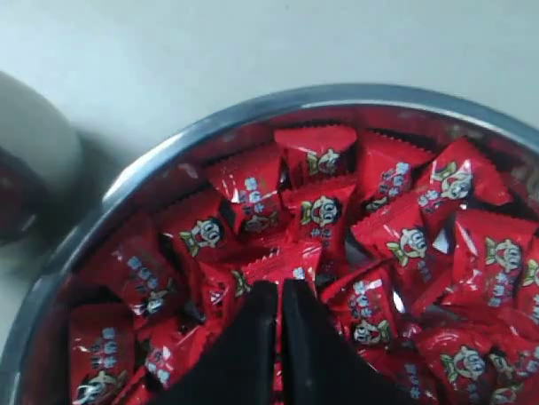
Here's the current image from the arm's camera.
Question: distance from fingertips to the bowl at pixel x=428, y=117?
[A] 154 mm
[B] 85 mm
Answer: [B]

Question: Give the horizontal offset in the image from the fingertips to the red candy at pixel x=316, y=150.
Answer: right: 13 mm

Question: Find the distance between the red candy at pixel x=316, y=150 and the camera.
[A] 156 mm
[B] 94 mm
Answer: [A]

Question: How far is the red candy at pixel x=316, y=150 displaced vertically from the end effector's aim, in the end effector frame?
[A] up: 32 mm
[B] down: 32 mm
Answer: [A]

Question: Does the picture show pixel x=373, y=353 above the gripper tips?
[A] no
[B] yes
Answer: [A]

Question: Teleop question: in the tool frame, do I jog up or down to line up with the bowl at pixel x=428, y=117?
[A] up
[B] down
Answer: [A]

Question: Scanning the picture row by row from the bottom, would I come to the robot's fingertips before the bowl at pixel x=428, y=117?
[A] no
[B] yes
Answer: [B]

